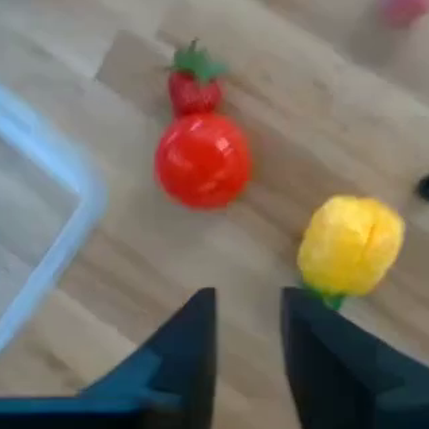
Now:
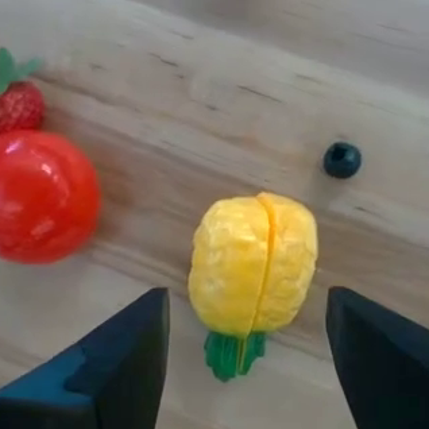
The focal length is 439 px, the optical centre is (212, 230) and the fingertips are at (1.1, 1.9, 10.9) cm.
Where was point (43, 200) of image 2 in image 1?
[213, 167]
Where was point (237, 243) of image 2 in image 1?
[347, 229]
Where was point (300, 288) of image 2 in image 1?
[381, 270]
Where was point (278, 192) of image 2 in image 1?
[379, 200]
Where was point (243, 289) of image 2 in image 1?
[343, 261]
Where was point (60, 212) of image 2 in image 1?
[220, 178]
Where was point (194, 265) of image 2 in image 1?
[308, 236]
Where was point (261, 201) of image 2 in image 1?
[369, 204]
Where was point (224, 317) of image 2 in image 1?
[323, 277]
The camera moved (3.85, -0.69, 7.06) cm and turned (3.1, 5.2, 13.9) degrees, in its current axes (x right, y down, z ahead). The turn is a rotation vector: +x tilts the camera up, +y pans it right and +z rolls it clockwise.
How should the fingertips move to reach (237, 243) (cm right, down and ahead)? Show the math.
Same point in image 1: (347, 229)
Lens distortion: small
Without the rotation = (347, 229) rotated by (-3.1, -5.2, -13.9) degrees = (304, 225)
Parallax in x = 304 - 237 = 67 px
Pixels from centre = 304 - 212 = 92 px
Depth = (focal length · move right - pixels from centre · move ahead) / parallax = (439 · 3.85 - 92 · 7.06) / 67 = (1690.15 - 649.52) / 67 = 1040.63 / 67 = 15.5 cm
Right of the camera = (x - centre x) · depth / focal length = (237 - 212) · 15.5 / 439 = 0.9 cm
Down from the camera = (y - centre y) · depth / focal length = (243 - 230) · 15.5 / 439 = 0.5 cm
From the fingertips = (right, down, depth) - fingertips = (0.9, 0.5, 15.5) - (1.1, 1.9, 10.9) = (-0.2, -1.4, 4.6) cm
Between the fingers? no
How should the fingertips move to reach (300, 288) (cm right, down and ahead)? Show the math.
Same point in image 1: (381, 270)
Lens distortion: small
Without the rotation = (381, 270) rotated by (-3.1, -5.2, -13.9) degrees = (345, 256)
Parallax in x = 345 - 300 = 45 px
Pixels from centre = 345 - 212 = 133 px
Depth = (focal length · move right - pixels from centre · move ahead) / parallax = (439 · 3.85 - 133 · 7.06) / 45 = (1690.15 - 938.98) / 45 = 751.17 / 45 = 16.7 cm
Right of the camera = (x - centre x) · depth / focal length = (300 - 212) · 16.7 / 439 = 3.3 cm
Down from the camera = (y - centre y) · depth / focal length = (288 - 230) · 16.7 / 439 = 2.2 cm
From the fingertips = (right, down, depth) - fingertips = (3.3, 2.2, 16.7) - (1.1, 1.9, 10.9) = (2.2, 0.3, 5.8) cm
Between the fingers? no
